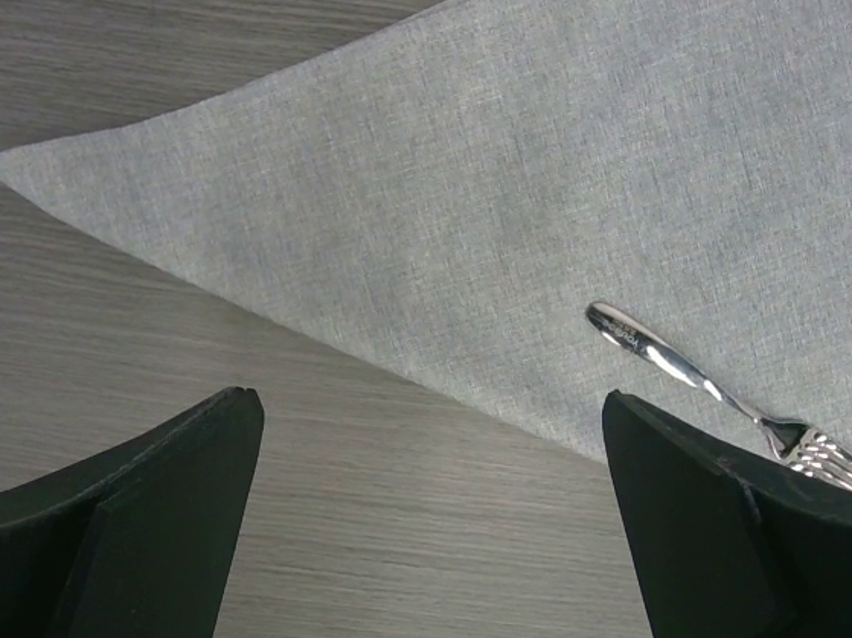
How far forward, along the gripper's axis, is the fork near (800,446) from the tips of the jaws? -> I'd say 5.7 centimeters.
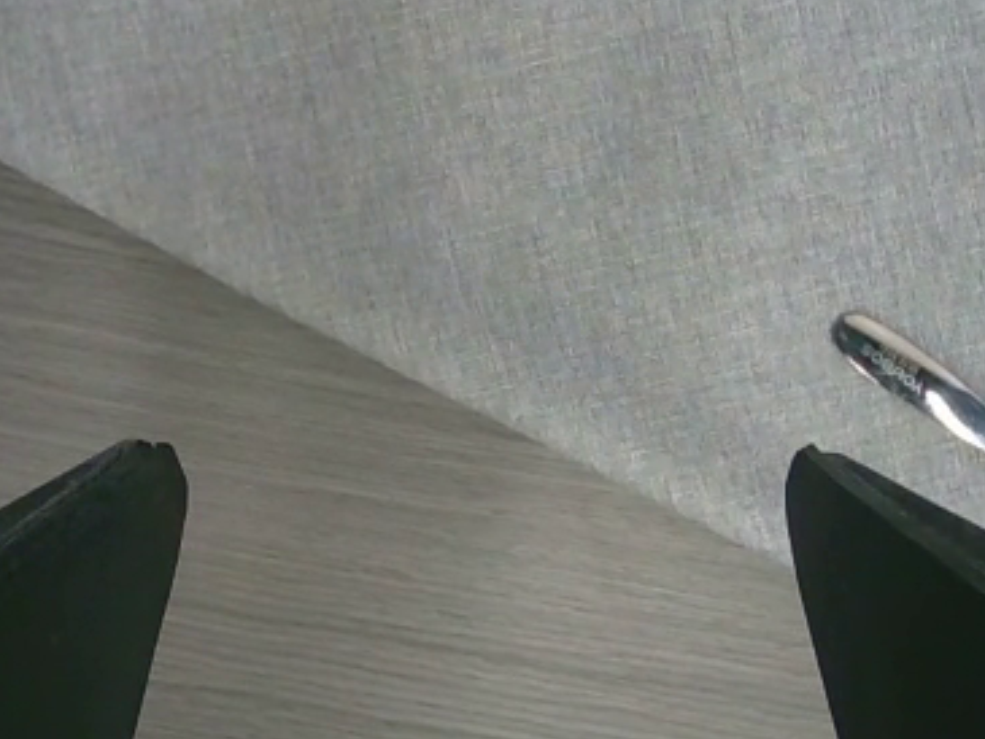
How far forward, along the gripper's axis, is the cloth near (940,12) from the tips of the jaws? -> I'd say 16.0 centimeters.
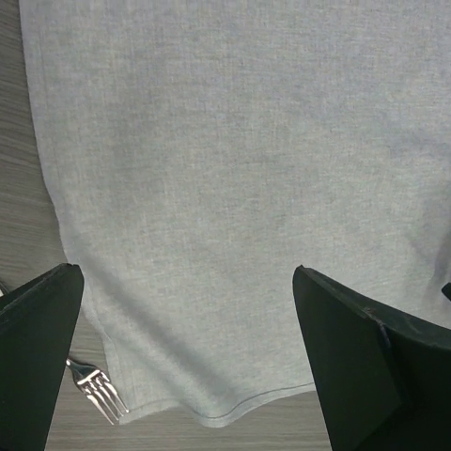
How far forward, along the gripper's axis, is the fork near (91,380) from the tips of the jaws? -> I'd say 1.9 centimeters.
